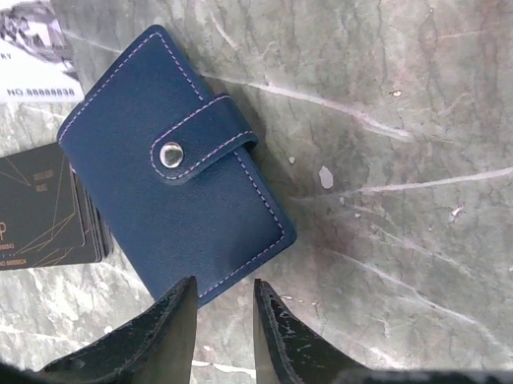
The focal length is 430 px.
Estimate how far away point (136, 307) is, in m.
0.217
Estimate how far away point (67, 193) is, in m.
0.216
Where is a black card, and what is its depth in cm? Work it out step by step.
Location: (21, 182)
Edge pixels: (15, 154), (36, 251)
Size in pixels = sqrt((36 - 15)^2 + (251 - 154)^2) = 99 px
Actual size ≈ 5.4 cm
Depth = focal length * actual size / size in pixels = 430 * 5.4 / 99 = 23.5 cm
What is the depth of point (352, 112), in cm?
15.4
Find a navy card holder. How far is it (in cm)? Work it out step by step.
Location: (158, 138)
Edge pixels: (108, 68), (243, 276)
Size in pixels = sqrt((243 - 108)^2 + (276 - 68)^2) = 248 px
Actual size ≈ 10.1 cm
Depth = focal length * actual size / size in pixels = 430 * 10.1 / 248 = 17.5 cm
